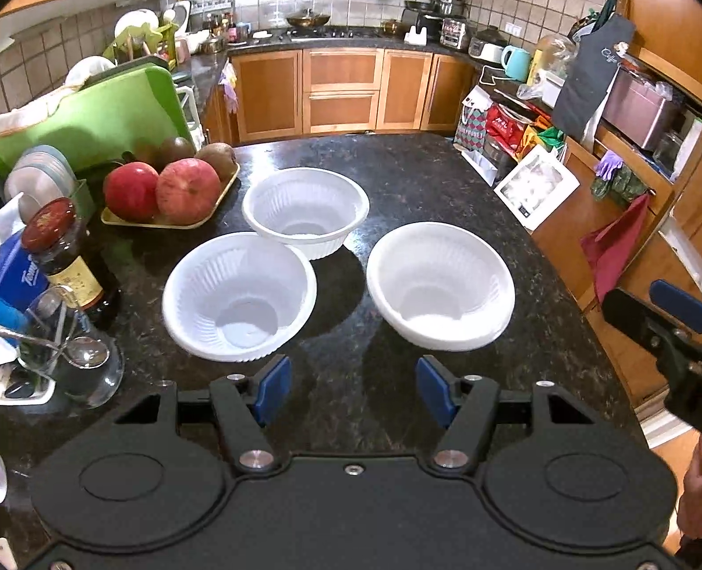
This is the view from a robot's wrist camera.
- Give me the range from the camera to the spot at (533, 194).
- 133 centimeters.
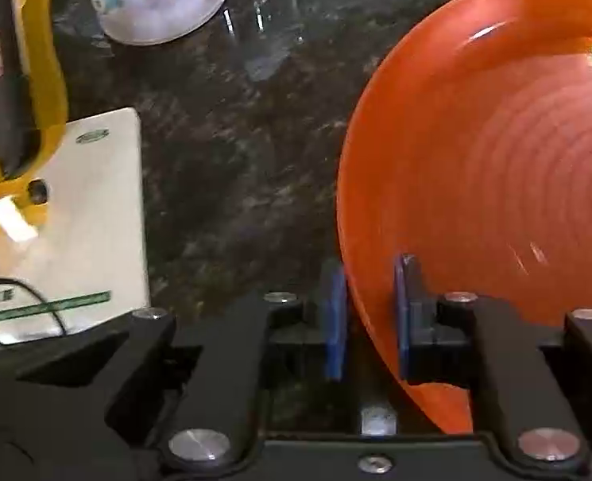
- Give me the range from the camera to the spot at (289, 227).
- 20 centimeters.
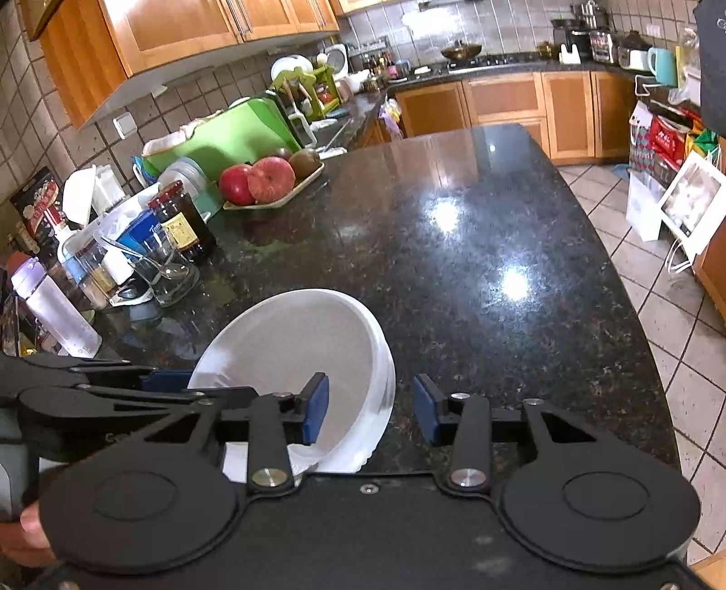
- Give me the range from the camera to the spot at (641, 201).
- 140 centimeters.
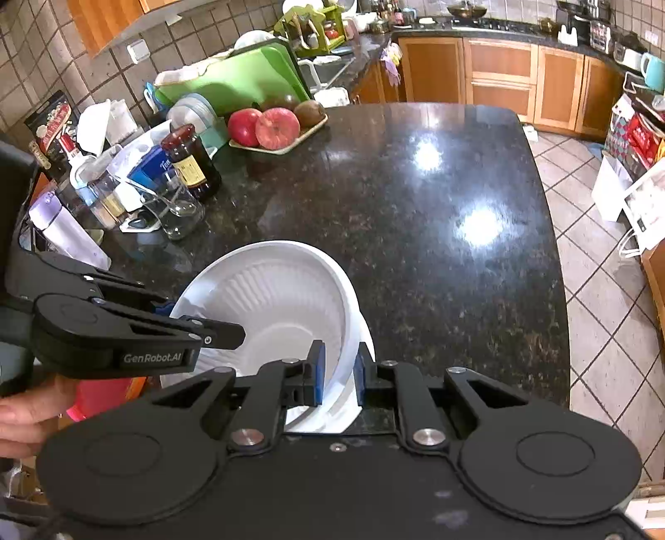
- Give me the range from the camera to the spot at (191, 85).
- 60 centimeters.
